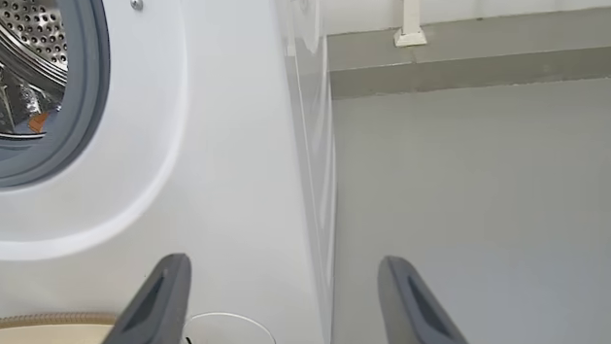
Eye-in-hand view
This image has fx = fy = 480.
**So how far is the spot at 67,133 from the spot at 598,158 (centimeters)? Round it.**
about 81 centimeters

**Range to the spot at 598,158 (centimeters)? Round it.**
about 81 centimeters

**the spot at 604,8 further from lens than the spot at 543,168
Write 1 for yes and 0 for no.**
1

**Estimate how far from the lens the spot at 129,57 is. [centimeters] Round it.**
about 35 centimeters

